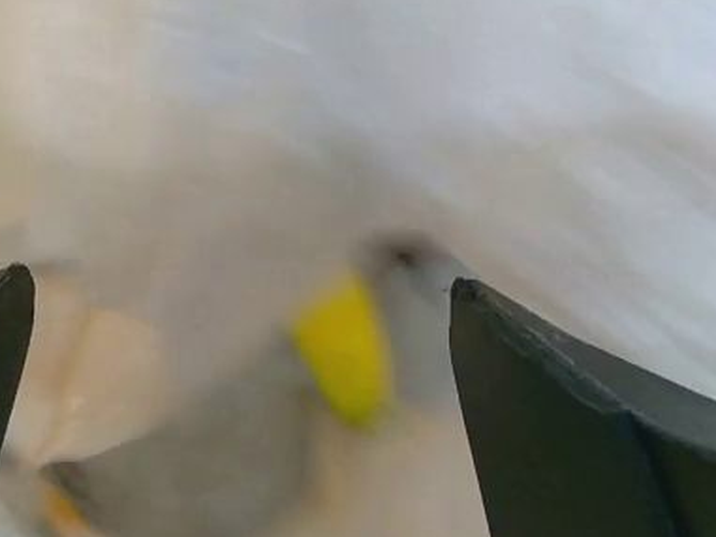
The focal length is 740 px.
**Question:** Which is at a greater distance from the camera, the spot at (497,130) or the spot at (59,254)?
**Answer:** the spot at (497,130)

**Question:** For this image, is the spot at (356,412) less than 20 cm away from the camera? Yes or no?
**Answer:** no

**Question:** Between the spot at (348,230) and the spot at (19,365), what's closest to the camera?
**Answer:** the spot at (19,365)

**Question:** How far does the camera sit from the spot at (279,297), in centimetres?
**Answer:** 28.7 cm

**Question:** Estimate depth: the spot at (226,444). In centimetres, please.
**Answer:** 27.7 cm

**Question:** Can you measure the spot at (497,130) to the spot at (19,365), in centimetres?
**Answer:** 24.4 cm

